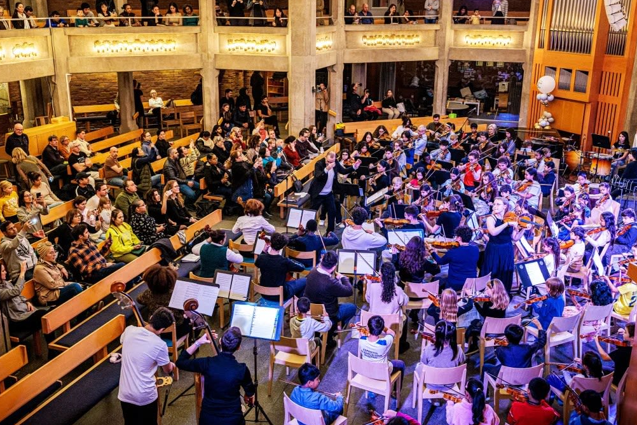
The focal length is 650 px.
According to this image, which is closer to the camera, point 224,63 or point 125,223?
point 125,223

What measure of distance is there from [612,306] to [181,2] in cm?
1684

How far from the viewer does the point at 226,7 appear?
20204 millimetres

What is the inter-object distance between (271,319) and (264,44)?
11388 mm

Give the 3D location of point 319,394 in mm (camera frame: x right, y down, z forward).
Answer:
(7, 1476, 5274)

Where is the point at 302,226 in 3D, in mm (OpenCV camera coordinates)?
(-216, 198, 8954)

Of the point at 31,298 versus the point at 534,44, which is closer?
the point at 31,298

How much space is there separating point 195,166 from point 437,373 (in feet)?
25.4

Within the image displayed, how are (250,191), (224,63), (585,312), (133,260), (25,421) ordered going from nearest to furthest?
(25,421)
(585,312)
(133,260)
(250,191)
(224,63)

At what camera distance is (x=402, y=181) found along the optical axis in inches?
460

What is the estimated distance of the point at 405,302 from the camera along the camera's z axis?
7.17 m

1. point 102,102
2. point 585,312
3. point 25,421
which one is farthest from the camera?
point 102,102

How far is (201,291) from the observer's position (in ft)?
21.1

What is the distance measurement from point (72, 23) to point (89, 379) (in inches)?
443

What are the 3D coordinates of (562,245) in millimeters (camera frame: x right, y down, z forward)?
(3207, 439, 8542)

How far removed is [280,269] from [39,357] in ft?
9.52

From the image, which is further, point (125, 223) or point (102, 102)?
point (102, 102)

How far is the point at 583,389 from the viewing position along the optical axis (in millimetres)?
5679

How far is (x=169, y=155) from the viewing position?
462 inches

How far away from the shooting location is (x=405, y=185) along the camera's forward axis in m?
11.3

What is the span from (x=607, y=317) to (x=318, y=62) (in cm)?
1089

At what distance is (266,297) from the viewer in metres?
7.94

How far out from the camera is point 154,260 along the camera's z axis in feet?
27.8
